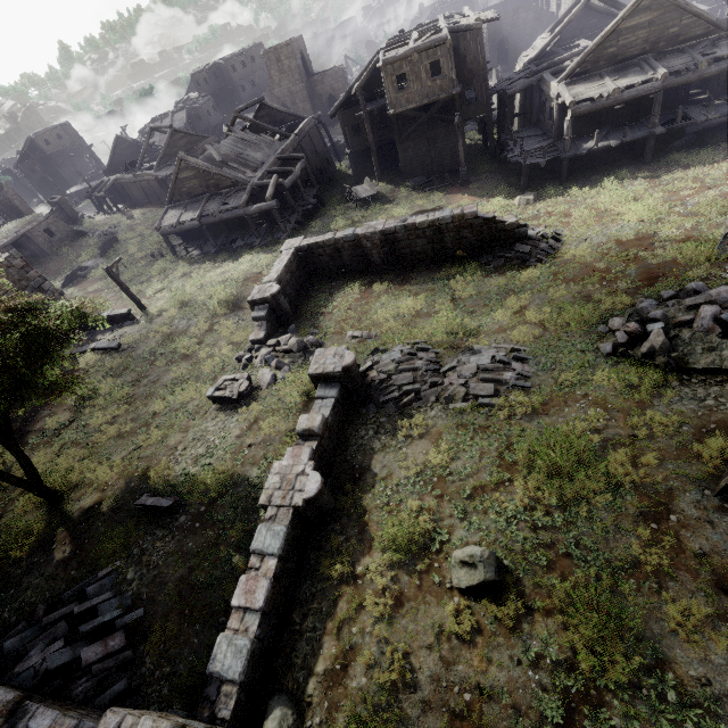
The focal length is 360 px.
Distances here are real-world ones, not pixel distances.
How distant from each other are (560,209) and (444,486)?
1890cm

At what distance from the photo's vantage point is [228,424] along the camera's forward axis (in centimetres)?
1412

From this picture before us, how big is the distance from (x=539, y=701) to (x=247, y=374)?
1326cm

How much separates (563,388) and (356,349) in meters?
8.17

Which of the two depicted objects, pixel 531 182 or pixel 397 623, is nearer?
pixel 397 623

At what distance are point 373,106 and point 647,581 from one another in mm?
33152

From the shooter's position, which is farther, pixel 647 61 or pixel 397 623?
pixel 647 61

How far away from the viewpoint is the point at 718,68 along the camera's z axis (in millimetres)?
19422

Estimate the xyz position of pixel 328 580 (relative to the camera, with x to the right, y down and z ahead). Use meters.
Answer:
(-0.88, 5.29, 8.89)

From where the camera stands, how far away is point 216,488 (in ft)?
39.0

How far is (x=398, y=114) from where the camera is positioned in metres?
27.2

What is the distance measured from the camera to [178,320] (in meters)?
21.1

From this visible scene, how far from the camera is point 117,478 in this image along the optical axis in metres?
13.3

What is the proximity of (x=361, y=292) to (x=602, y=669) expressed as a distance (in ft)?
54.9

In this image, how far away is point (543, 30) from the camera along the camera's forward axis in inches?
1935

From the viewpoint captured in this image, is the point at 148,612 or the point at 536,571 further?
the point at 148,612

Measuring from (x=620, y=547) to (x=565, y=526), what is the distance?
3.26ft

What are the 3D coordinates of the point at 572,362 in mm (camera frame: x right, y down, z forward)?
(6572, -54, 11461)

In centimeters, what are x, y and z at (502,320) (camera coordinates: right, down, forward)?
(561, -178, 1477)

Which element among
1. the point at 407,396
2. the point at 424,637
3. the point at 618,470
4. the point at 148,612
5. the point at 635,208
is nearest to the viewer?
the point at 424,637

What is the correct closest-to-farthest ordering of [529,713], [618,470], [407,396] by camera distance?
[529,713] < [618,470] < [407,396]

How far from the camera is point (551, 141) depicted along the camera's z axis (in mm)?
24016

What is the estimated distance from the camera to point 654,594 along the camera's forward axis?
21.1ft
